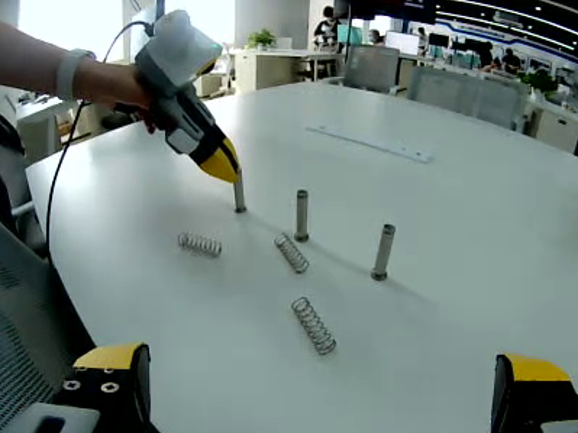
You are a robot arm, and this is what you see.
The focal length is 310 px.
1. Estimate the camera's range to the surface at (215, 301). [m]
0.266 m.
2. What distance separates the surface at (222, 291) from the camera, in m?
0.276 m.
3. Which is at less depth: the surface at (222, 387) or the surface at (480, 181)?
The surface at (222, 387).
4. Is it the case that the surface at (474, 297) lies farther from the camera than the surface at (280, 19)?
No.
